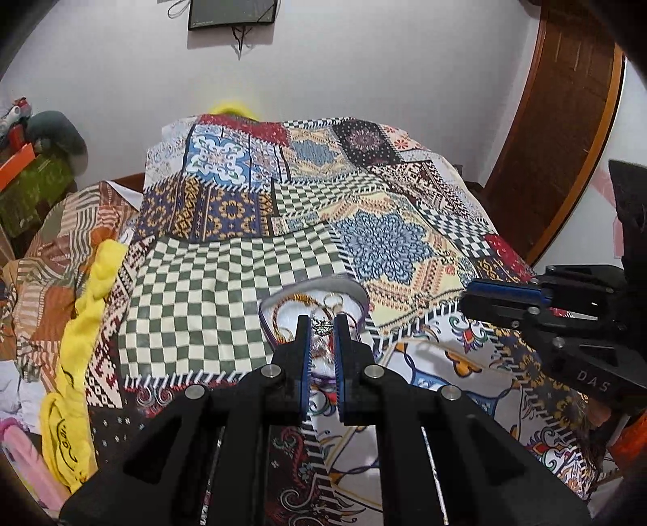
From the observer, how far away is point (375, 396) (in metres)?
0.07

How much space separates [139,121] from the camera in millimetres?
865

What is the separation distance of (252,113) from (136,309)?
1.22 m

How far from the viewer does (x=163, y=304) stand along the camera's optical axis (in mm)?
211

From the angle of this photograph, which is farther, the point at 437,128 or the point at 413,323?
the point at 437,128

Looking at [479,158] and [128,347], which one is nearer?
[128,347]

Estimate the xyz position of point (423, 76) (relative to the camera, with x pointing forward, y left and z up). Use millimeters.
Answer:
(1106, -602, 1110)

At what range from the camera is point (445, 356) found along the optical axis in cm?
18.7

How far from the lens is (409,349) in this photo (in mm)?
202

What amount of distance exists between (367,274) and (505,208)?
1956 millimetres

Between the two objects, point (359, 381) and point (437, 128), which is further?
point (437, 128)

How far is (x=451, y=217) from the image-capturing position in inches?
16.59

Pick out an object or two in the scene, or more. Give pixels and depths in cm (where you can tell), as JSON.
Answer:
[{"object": "purple heart-shaped jewelry box", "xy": [356, 295], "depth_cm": 23.2}, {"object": "silver star-shaped pendant", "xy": [322, 327], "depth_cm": 21.2}, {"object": "wooden door", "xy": [566, 121]}, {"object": "patchwork bedspread", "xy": [364, 194], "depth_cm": 39.6}, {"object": "red-gold chain", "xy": [297, 297]}, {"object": "ring", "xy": [333, 300]}]

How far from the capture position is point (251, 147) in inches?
18.79

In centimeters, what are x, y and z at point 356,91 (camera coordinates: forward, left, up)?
(113.3, -17.5, 93.0)

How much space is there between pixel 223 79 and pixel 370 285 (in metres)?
1.23

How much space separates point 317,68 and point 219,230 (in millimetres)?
1141

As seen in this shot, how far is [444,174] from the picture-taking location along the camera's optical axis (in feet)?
1.92
